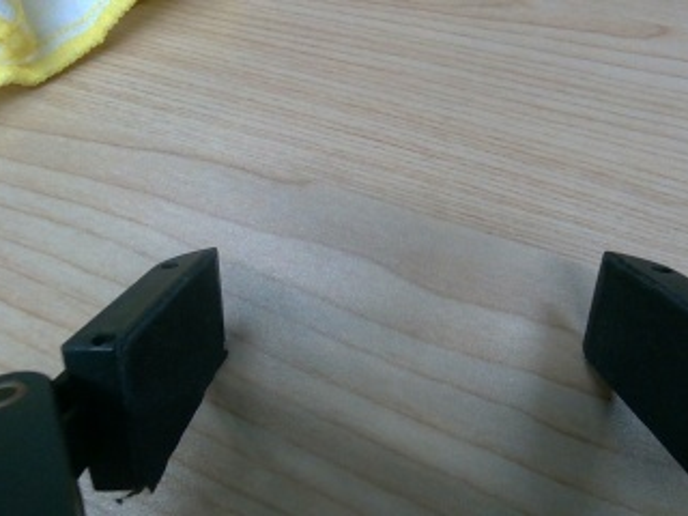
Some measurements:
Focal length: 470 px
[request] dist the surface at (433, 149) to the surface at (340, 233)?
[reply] approx 3.6 cm
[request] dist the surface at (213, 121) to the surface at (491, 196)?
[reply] approx 8.0 cm
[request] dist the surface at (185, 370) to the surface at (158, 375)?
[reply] approx 0.8 cm
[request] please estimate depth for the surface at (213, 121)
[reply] About 13.4 cm from the camera.
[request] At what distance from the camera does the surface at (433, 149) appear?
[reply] 12.7 cm from the camera.
